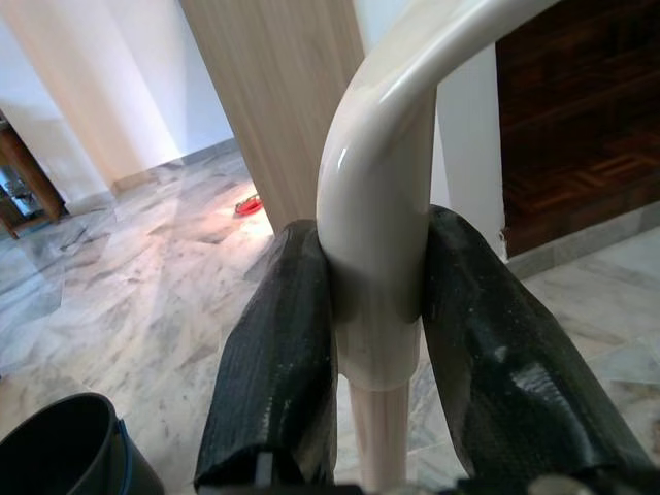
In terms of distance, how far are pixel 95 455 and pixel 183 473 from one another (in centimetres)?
19.3

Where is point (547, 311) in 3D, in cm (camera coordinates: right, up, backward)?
(3.4, -1.1, -6.6)

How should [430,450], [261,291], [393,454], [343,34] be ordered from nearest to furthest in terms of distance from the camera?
[261,291] < [393,454] < [430,450] < [343,34]

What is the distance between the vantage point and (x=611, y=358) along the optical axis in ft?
2.884

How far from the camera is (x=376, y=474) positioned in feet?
0.428

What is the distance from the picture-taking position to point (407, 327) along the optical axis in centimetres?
9.0

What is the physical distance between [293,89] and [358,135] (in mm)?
1174

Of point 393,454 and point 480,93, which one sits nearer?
point 393,454

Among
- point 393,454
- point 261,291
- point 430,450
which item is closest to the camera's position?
point 261,291

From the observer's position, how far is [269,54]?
1101 millimetres

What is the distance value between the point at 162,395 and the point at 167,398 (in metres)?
0.027

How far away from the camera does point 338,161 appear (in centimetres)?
6.5

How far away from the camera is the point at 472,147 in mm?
910

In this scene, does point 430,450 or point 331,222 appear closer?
point 331,222

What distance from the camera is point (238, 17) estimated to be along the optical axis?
104.4 centimetres

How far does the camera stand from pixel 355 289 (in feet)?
0.260

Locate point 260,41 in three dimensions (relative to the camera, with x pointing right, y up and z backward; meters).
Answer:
(-0.181, 0.513, -1.082)

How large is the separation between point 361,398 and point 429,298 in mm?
47

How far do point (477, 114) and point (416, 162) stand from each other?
899 mm

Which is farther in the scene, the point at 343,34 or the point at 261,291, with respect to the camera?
the point at 343,34

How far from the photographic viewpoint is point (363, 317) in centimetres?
8.4

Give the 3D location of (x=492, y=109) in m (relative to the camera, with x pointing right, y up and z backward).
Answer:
(0.338, 0.273, -0.875)
